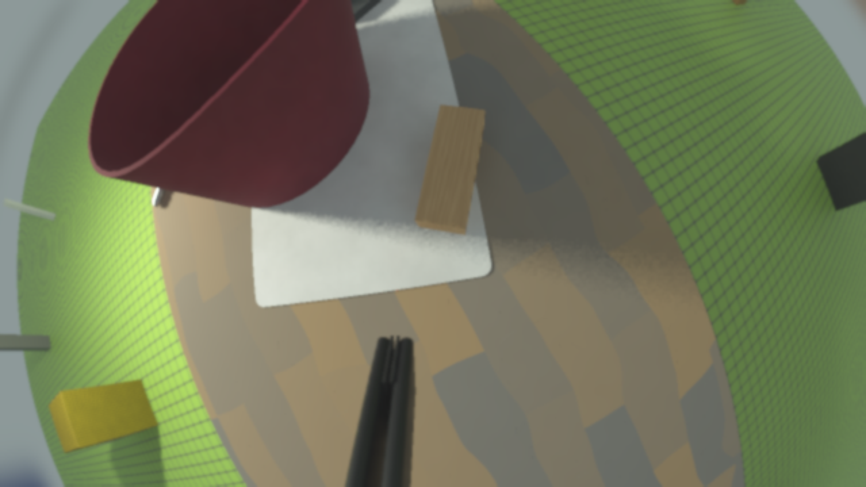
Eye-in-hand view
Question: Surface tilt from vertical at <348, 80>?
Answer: 7°.

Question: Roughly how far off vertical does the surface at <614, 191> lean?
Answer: 90°.

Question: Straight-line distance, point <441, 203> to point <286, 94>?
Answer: 13.3 cm.

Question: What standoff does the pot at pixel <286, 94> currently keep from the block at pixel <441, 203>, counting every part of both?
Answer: 6.8 cm.

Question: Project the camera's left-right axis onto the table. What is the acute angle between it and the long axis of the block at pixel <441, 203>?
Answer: 79°.

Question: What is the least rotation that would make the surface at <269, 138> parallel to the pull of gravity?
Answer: 8°.

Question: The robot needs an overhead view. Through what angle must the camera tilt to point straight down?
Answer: 11°.

